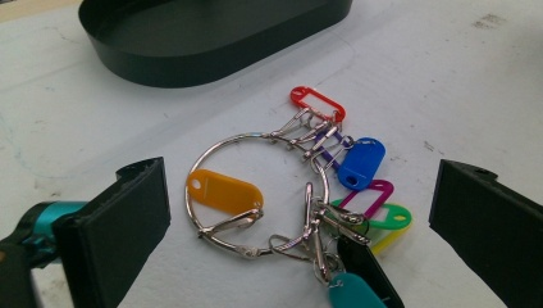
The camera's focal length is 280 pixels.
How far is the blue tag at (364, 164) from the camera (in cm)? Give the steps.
Actual span: about 2.2 cm
Endpoints: (346, 155), (375, 171)
Span in the image = sqrt((375 - 346)^2 + (171 - 155)^2) = 33 px
Depth = focal length * actual span / span in the image = 280 * 2.2 / 33 = 18.7 cm
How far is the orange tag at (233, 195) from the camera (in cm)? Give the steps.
Actual span: about 4.9 cm
Endpoints: (187, 180), (262, 205)
Span in the image = sqrt((262 - 187)^2 + (205 - 180)^2) = 79 px
Depth = focal length * actual span / span in the image = 280 * 4.9 / 79 = 17.4 cm
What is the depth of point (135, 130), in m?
0.199
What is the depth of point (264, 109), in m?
0.220
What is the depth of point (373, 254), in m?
0.138
